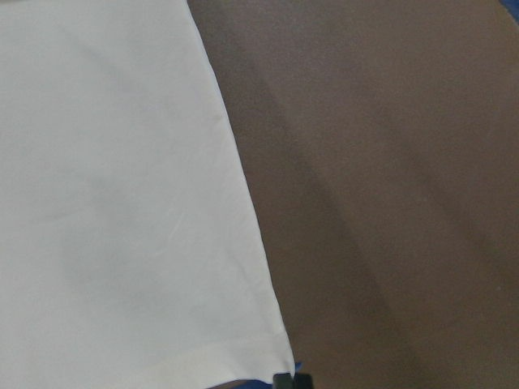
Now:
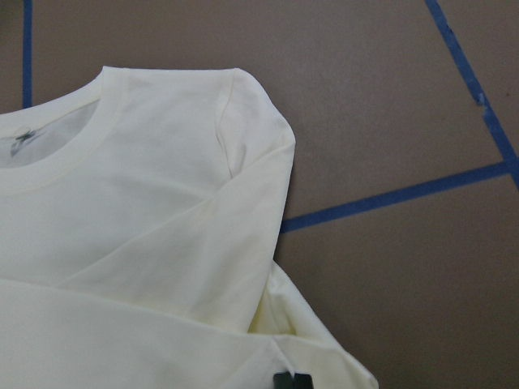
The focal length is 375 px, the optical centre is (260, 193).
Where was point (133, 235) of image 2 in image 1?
out of view
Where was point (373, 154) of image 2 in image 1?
out of view
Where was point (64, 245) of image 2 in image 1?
out of view
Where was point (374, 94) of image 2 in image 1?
out of view
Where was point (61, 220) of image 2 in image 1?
out of view
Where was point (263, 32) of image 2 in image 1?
out of view
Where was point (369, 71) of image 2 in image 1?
out of view
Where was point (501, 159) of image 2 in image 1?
out of view
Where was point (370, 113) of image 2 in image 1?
out of view
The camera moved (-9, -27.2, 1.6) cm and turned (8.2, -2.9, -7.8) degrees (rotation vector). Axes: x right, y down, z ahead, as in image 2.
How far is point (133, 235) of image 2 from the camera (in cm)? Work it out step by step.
In image 1: out of view, so can't triangulate
Depth by eye ≈ 29.3 cm
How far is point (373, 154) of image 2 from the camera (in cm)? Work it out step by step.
In image 1: out of view, so can't triangulate
Depth by eye ≈ 30.1 cm
